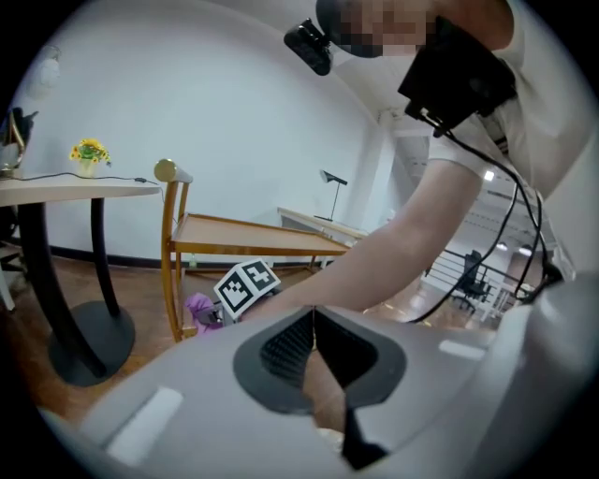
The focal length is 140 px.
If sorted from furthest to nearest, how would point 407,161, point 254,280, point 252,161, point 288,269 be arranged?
point 407,161 > point 252,161 > point 288,269 > point 254,280

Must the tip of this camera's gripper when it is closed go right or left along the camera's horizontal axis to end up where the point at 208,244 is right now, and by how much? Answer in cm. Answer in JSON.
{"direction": "left", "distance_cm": 16.8}

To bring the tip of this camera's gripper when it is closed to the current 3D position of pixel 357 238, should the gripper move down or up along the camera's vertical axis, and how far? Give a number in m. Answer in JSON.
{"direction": "up", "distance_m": 0.054}

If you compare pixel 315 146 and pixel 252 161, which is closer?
pixel 252 161

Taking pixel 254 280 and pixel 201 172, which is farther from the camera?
pixel 201 172

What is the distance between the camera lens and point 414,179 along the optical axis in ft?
9.83

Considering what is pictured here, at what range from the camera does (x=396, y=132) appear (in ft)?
5.24

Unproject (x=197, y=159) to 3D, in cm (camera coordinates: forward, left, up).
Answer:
(82.6, 76.8, 58.2)

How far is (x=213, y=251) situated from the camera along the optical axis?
0.23 m

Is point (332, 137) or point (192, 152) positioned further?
point (332, 137)

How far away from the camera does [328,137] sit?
1.34 m

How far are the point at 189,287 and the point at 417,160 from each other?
3.94 meters

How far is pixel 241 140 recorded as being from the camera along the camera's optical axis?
0.95 m

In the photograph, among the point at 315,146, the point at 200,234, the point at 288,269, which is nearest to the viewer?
the point at 200,234

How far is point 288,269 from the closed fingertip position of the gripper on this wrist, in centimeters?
64.0

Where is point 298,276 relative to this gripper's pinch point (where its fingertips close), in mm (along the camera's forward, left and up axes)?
(587, 23, -139)

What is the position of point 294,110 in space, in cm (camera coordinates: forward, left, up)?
(105.6, 6.3, 119.2)

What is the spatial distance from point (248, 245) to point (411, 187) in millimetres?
4264

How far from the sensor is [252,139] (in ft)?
3.24

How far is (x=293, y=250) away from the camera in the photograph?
34.3 cm

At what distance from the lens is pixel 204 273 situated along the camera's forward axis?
50.1cm

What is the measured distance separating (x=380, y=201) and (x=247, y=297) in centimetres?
221.4

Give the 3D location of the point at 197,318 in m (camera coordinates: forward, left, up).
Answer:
(0.244, 0.227, -0.176)

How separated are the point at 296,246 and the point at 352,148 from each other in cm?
179.9

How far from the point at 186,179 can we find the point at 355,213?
1925mm

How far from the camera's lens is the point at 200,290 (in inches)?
16.25

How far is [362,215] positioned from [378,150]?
974 millimetres
